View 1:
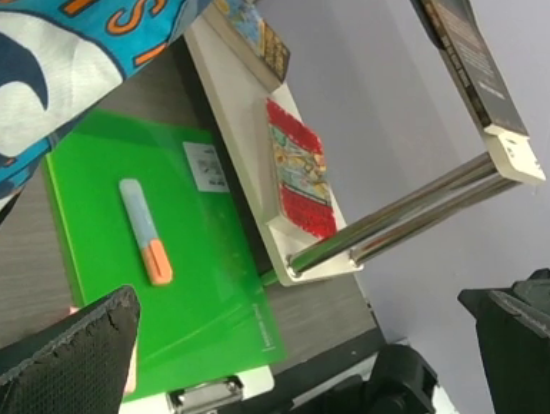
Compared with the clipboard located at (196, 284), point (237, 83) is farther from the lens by 153 millimeters.
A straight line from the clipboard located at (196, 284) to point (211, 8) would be 389 millimeters long.
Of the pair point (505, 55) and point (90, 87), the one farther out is point (505, 55).
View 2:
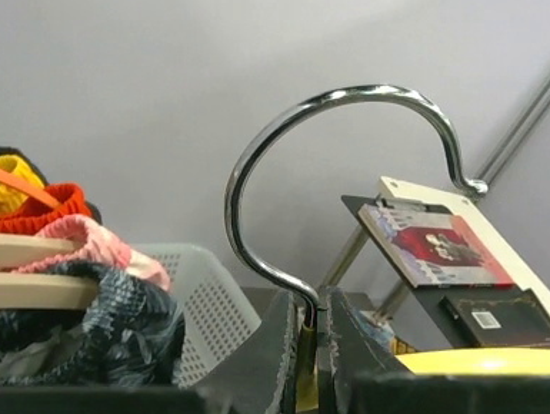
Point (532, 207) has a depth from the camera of 988 millimeters.
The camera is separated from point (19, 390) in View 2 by 36 millimeters.
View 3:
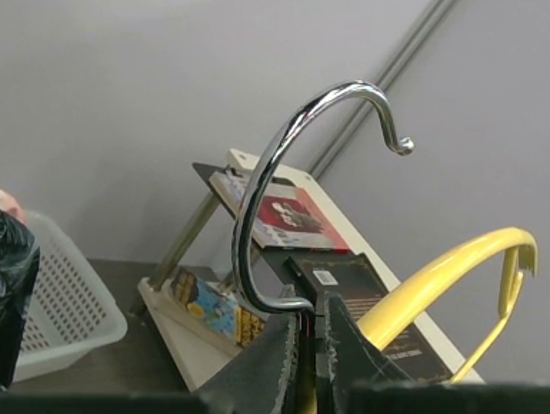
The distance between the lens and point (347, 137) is 1171 millimeters.
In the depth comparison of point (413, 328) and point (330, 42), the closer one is point (413, 328).
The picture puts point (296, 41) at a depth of 962 millimeters.
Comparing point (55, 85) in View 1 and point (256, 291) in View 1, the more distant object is point (256, 291) in View 1.
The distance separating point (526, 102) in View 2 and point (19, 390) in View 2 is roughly 1091 millimeters.
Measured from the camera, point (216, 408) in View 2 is 38 millimeters away.
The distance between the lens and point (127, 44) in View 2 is 699 millimeters.
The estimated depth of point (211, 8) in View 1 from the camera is 783 millimeters.
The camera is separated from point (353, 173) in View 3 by 1161 millimeters.
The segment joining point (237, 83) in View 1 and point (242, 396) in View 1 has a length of 409 millimeters.
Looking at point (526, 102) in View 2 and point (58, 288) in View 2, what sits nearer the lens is point (58, 288) in View 2.
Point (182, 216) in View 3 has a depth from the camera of 1114 millimeters.
